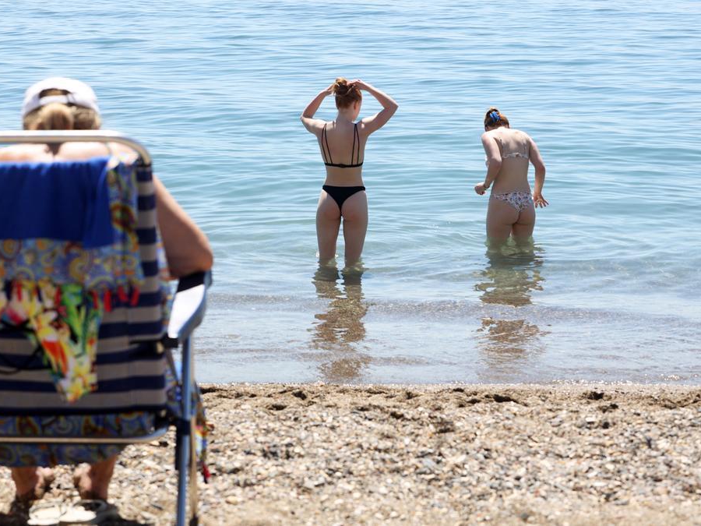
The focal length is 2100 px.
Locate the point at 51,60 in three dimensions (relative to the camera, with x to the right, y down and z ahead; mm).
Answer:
(-5735, -3879, 40238)

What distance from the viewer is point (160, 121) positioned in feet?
96.9

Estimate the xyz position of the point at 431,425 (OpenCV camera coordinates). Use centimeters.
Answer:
(31, 63, 819)

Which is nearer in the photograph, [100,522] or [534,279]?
[100,522]

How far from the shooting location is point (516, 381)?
35.8ft

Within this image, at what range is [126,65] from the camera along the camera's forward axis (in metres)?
39.1

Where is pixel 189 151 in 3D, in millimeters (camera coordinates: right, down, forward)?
(-1985, -1375, 25960)

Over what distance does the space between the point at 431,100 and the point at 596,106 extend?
8.33ft

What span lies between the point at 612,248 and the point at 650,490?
1096 centimetres

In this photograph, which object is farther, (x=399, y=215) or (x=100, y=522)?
(x=399, y=215)

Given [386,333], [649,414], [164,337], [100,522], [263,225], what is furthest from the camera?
[263,225]

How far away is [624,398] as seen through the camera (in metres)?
9.35

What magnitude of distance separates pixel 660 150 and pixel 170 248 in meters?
21.0

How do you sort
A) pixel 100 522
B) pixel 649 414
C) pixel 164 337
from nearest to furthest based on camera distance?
pixel 164 337
pixel 100 522
pixel 649 414

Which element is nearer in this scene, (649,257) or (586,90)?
(649,257)

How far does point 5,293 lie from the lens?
5.16m

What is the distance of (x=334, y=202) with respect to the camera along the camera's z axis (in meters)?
15.7

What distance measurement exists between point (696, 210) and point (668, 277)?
495 cm

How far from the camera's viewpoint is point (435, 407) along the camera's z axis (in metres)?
8.82

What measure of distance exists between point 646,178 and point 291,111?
7.98 meters

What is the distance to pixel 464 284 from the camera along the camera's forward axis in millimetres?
15544

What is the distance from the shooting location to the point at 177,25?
51728 mm

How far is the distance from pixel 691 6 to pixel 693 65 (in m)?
20.9
